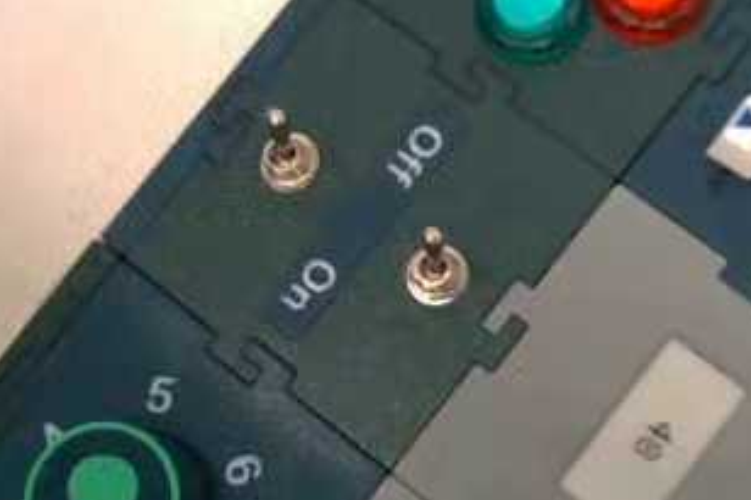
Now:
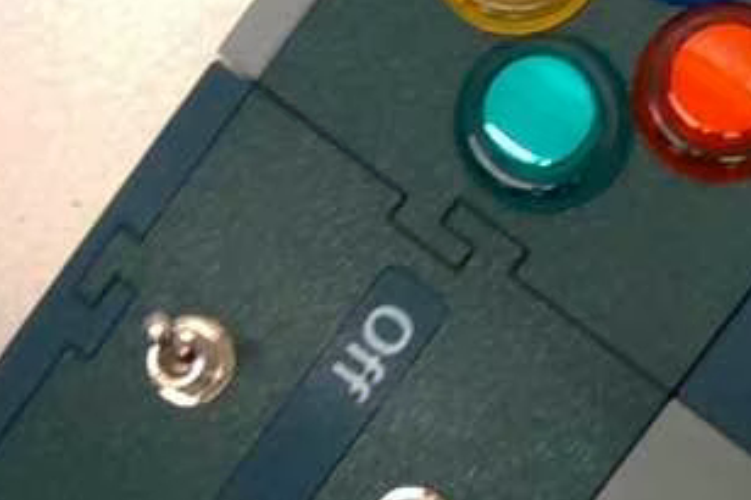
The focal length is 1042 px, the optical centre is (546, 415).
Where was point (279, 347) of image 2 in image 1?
[350, 152]
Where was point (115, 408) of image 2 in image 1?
[236, 195]
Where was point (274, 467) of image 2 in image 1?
[343, 232]
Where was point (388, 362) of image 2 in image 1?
[425, 162]
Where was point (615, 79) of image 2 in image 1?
out of view
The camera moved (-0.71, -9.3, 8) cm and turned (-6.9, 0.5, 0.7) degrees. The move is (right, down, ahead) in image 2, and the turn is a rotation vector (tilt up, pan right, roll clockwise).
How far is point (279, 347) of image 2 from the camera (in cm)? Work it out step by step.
Same point in image 1: (350, 152)
Lens distortion: small
Without the rotation = (350, 152) rotated by (6.9, -0.5, -0.7) degrees = (329, 16)
Disparity in y = 16 - 347 = -331 px
Pixels from centre = 16 - 415 = -399 px
Depth = (focal length × move down - pixels from centre × move ahead) / disparity = (1042 × (-9.3) - (-399) × 8) / (-331) = (-9690.6 - (-3192)) / (-331) = -6498.6 / (-331) = 19.6 cm
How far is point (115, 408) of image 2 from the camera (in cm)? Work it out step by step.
Same point in image 1: (236, 195)
Lens distortion: small
Without the rotation = (236, 195) rotated by (6.9, -0.5, -0.7) degrees = (212, 63)
Disparity in y = 63 - 408 = -345 px
Pixels from centre = 63 - 415 = -352 px
Depth = (focal length × move down - pixels from centre × move ahead) / disparity = (1042 × (-9.3) - (-352) × 8) / (-345) = (-9690.6 - (-2816)) / (-345) = -6874.6 / (-345) = 19.9 cm
